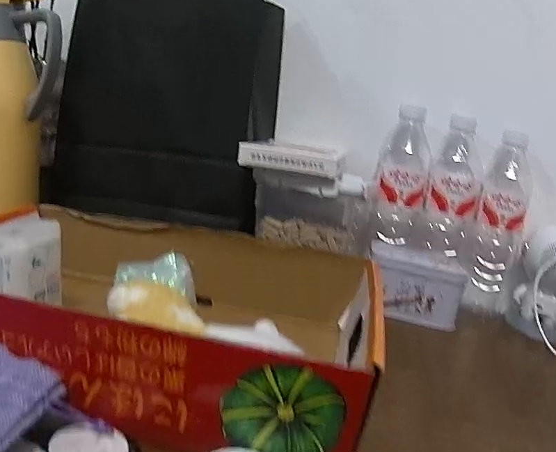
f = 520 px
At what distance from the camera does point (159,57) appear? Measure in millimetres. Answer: 575 millimetres
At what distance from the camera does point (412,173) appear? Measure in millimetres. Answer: 590 millimetres
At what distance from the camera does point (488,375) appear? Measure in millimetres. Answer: 420 millimetres
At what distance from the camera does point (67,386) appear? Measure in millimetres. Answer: 248 millimetres
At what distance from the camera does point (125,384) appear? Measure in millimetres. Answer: 241 millimetres
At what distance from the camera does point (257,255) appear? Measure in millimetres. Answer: 454 millimetres
